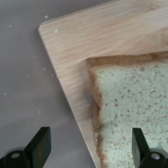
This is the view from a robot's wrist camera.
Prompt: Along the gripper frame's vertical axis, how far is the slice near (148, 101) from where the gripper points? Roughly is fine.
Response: up 1 inch

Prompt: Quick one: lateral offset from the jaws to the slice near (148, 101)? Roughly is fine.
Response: right 2 inches

